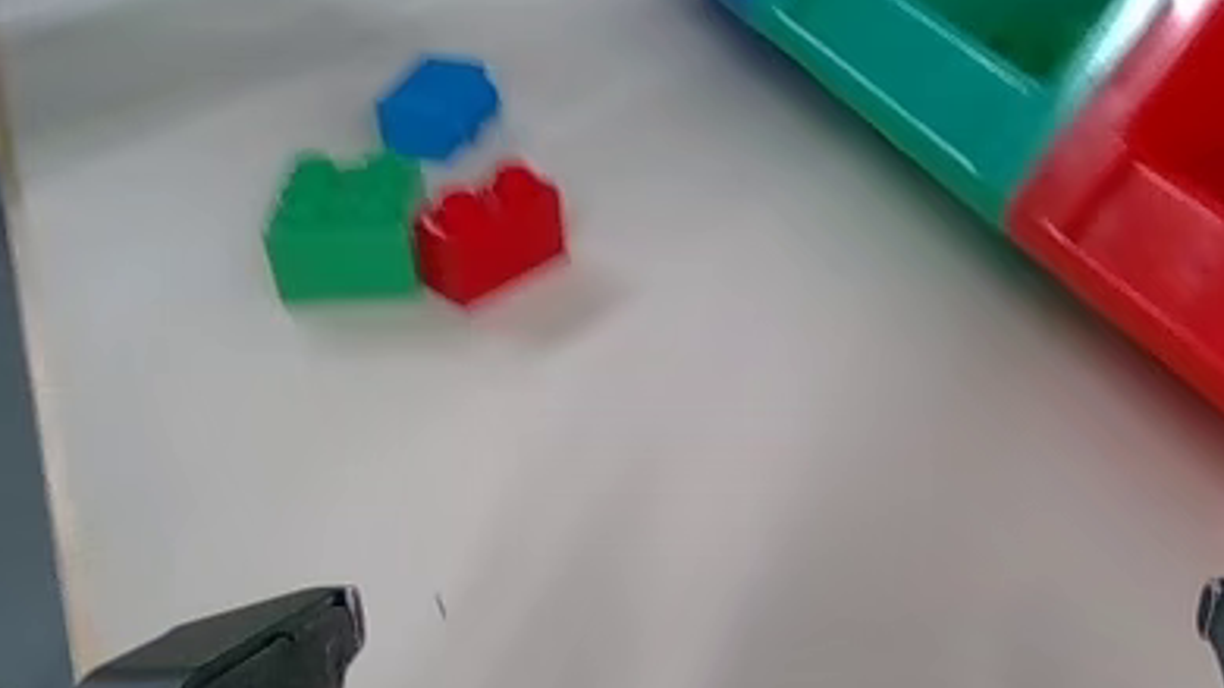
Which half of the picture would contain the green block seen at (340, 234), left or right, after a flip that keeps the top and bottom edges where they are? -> right
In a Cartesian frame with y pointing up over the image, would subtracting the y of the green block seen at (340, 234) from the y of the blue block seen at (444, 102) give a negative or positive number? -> positive
